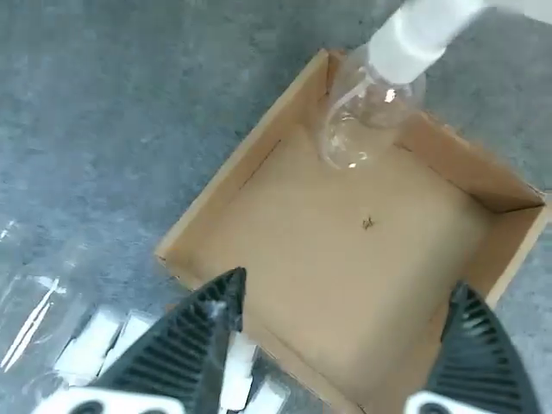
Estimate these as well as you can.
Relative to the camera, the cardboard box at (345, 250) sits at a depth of 9.4 inches.
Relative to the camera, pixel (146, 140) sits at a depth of 9.9 inches.
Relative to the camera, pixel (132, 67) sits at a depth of 10.3 inches.
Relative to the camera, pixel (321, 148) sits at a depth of 9.8 inches.
